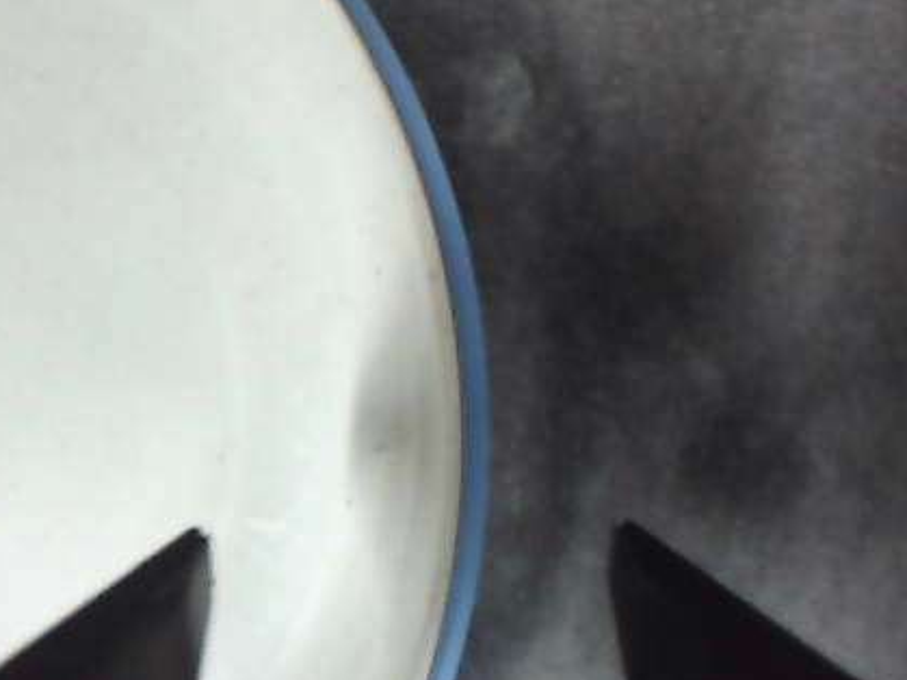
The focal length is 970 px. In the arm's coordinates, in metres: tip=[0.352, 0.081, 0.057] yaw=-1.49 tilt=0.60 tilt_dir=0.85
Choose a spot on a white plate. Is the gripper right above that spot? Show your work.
White plate: pixel (24, 260)
Going straight down, the gripper lands at: (429, 552)
Offset right in the picture ≈ -0.078 m
Offset up in the picture ≈ 0.041 m
Picture right, in the arm's axes = (cos(yaw), sin(yaw)) = (cos(-1.49), sin(-1.49)) = (0.081, -0.997)
Picture up, in the arm's axes = (-sin(yaw), cos(yaw)) = (0.997, 0.081)
Move = offset right × picture right + offset up × picture up = -0.078 × (0.081, -0.997) + 0.041 × (0.997, 0.081) = (0.035, 0.081) m
Target = tip + move = (0.352, 0.081) + (0.035, 0.081) = (0.387, 0.162) m
Length of the move = √(0.035² + 0.081²) = 0.088 m
Lined up (within 0.02 m)? 0.088 ≥ 0.02, so no
